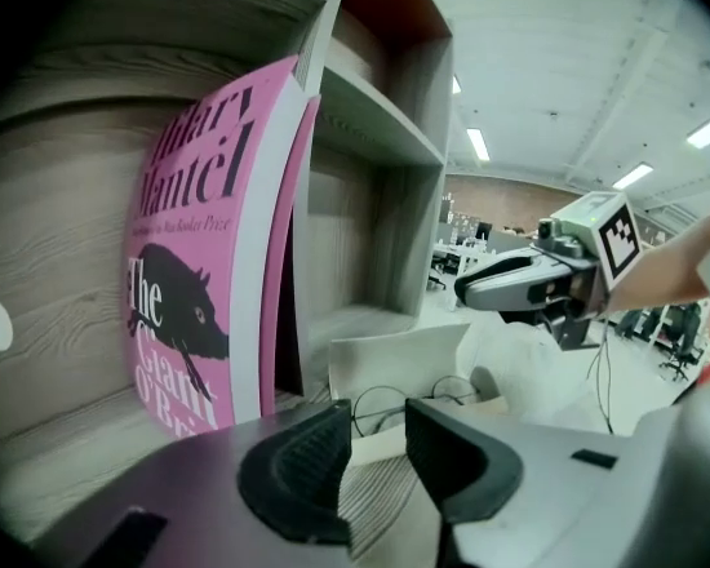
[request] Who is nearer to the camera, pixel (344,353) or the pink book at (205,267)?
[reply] The pink book at (205,267), it seems.
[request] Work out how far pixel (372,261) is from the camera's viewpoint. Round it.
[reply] I'd say 40 centimetres.
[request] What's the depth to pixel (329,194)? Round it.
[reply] Roughly 30 centimetres from the viewpoint.
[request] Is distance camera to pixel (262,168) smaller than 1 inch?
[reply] no
